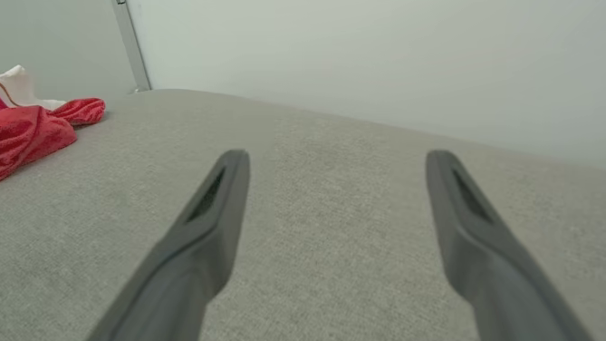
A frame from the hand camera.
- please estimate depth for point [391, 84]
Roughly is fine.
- 66 cm
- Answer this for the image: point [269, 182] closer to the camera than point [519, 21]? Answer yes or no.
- yes
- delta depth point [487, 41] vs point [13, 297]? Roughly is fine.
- 24 cm
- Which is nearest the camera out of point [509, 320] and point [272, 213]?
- point [509, 320]
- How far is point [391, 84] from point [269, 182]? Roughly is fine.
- 35 cm
